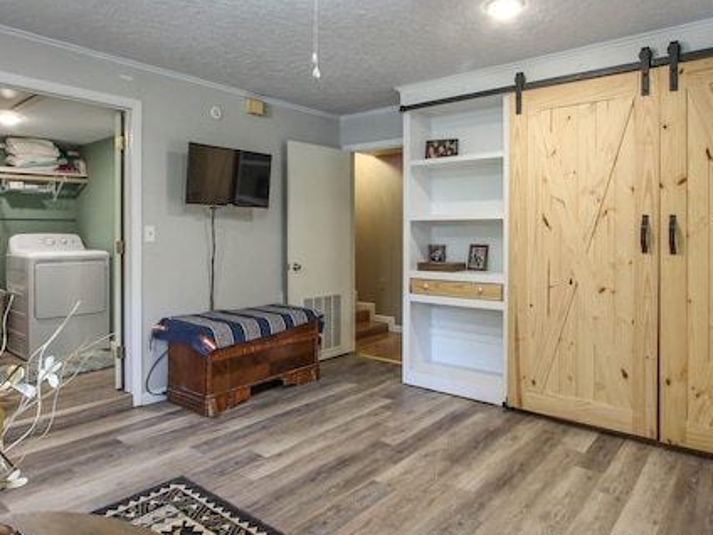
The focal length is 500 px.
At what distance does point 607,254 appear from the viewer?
3002 millimetres

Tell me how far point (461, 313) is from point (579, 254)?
1194mm

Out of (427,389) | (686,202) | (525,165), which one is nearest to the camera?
(686,202)

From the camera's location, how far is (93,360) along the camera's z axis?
4459 mm

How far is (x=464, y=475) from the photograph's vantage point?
2.55 m

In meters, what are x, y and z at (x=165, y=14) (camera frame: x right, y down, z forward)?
(-1.00, -1.32, 2.49)

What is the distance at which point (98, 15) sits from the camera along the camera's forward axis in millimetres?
2511

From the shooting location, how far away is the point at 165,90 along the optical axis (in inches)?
136

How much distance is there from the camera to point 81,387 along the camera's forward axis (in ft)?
12.3

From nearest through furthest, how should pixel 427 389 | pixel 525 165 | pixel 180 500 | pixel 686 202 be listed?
pixel 180 500 → pixel 686 202 → pixel 525 165 → pixel 427 389

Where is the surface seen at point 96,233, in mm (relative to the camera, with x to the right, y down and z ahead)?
(-2791, -379, 5269)

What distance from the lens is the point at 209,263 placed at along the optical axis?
12.6 feet

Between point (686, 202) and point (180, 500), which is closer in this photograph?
point (180, 500)

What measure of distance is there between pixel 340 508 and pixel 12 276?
407cm

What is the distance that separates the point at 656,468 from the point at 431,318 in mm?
1908

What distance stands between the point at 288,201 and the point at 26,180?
282 centimetres

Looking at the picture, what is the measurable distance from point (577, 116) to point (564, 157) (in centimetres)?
26

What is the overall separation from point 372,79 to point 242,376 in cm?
233

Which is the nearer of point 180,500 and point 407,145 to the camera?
point 180,500

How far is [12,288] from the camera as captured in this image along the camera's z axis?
181 inches

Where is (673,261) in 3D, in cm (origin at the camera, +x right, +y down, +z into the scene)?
(176, -4, 280)

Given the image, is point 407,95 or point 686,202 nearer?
point 686,202

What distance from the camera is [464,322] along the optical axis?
4.07m
